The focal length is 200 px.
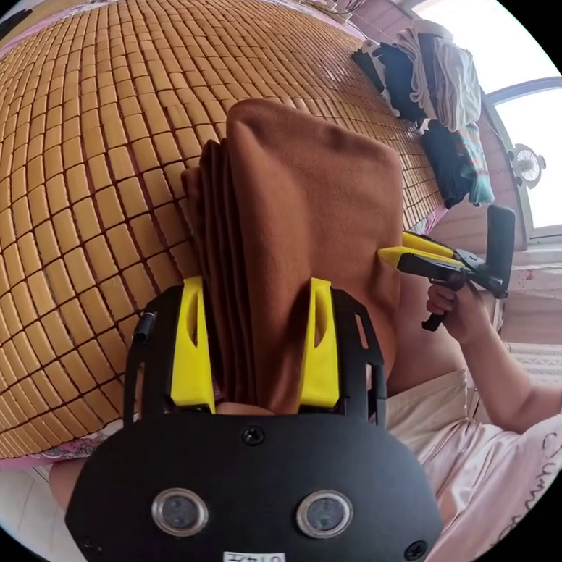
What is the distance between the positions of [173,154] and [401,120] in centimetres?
70.5

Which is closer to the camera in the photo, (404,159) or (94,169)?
(94,169)

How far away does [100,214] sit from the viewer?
131 millimetres

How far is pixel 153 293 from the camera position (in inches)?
6.19

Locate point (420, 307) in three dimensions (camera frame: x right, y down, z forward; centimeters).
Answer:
(26.2, 5.0, 33.0)

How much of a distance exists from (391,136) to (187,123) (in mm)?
497

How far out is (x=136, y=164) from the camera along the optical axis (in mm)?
147

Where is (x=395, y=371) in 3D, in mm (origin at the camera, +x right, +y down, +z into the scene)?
(197, 154, 299)

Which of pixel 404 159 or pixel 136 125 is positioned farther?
pixel 404 159

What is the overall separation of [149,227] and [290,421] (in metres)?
0.18

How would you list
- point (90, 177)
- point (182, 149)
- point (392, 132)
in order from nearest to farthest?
point (90, 177) → point (182, 149) → point (392, 132)

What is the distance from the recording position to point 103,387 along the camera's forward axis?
4.94 inches

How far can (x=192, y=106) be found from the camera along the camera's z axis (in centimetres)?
17.4

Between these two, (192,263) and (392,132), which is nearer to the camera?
(192,263)

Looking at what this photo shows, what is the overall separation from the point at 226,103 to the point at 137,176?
0.16 m

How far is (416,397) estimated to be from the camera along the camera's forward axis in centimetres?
25.3

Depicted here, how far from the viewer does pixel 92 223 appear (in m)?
0.13

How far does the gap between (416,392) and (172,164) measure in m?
0.45

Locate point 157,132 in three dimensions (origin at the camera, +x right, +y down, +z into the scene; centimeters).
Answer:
(-12.9, -16.0, 15.5)

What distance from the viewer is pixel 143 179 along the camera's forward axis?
15.1 cm

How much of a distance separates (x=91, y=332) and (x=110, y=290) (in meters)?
0.04

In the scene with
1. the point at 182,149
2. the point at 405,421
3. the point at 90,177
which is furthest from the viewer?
the point at 405,421

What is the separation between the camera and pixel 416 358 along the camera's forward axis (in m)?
0.29
